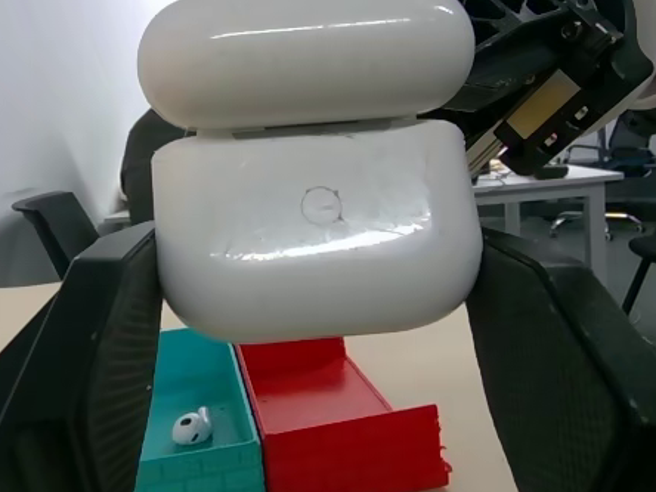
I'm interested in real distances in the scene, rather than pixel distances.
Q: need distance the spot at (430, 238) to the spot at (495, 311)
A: 0.6 inches.
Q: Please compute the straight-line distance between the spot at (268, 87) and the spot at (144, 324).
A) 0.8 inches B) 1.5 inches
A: B) 1.5 inches
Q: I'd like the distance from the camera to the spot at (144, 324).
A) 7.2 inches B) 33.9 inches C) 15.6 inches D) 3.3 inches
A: D) 3.3 inches
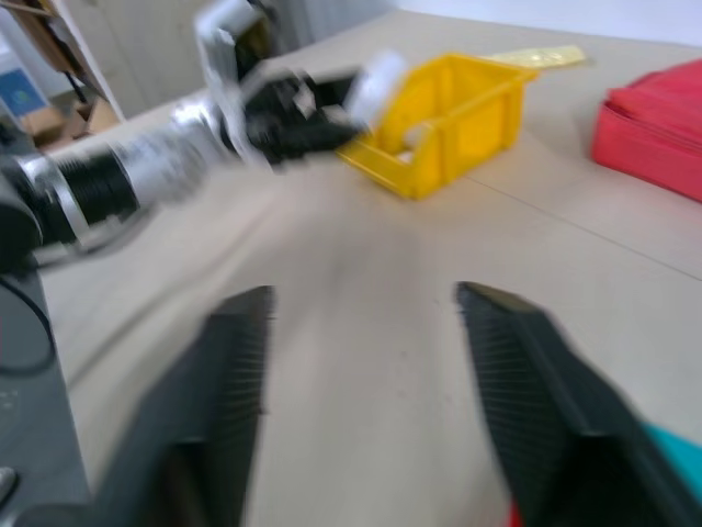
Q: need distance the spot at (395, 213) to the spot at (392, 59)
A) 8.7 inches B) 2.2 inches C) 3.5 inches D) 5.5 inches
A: D) 5.5 inches
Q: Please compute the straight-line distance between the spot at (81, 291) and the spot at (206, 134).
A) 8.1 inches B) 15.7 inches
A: A) 8.1 inches
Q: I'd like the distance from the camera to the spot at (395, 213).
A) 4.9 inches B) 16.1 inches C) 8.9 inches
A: B) 16.1 inches
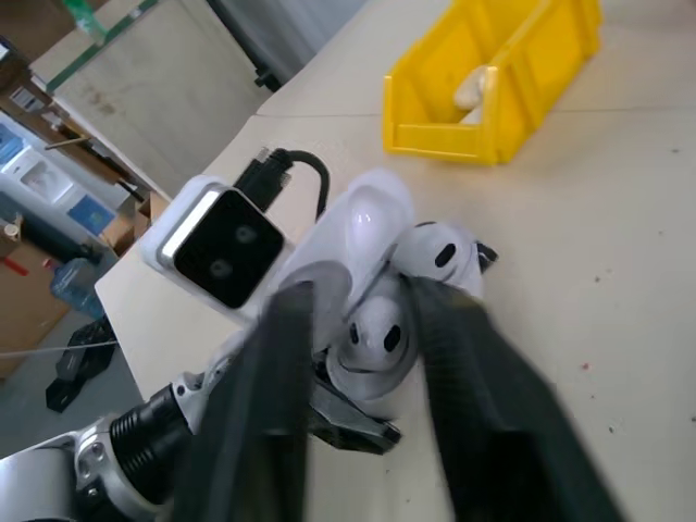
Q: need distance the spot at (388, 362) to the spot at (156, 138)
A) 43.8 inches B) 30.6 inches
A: A) 43.8 inches
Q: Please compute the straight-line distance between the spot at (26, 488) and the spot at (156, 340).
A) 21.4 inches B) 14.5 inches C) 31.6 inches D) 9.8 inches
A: D) 9.8 inches
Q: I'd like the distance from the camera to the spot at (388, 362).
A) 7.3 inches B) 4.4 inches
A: B) 4.4 inches
